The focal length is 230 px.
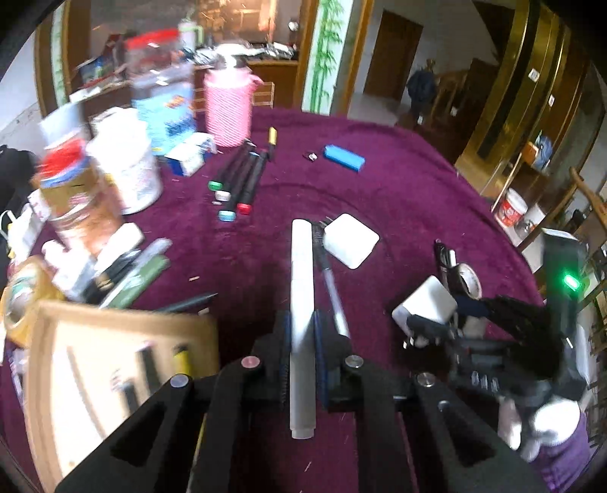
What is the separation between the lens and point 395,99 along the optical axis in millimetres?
3852

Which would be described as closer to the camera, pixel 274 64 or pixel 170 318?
pixel 170 318

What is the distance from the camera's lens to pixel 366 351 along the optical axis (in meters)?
0.194

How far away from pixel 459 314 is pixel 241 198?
28.7cm

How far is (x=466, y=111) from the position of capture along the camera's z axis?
83.81 inches

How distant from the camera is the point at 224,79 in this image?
27.0 centimetres

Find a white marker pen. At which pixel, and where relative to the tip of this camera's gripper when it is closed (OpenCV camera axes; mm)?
(301, 303), offset (0, -8, -4)

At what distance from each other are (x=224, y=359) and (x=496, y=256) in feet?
1.417

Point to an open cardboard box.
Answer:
(41, 375)

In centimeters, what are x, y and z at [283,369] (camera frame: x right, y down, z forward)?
(-0.7, 4.1, 7.7)

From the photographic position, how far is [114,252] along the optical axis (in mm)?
190

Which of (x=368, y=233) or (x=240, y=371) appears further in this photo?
(x=368, y=233)

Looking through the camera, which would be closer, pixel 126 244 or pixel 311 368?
pixel 311 368

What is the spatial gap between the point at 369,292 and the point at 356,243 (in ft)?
0.176

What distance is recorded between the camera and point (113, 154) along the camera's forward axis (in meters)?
0.180

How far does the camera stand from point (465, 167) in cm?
168.4

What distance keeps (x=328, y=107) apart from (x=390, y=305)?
4.234ft

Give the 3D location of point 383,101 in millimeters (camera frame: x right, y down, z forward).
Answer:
(1644, -3096, 3735)

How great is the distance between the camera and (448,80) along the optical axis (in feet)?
6.566
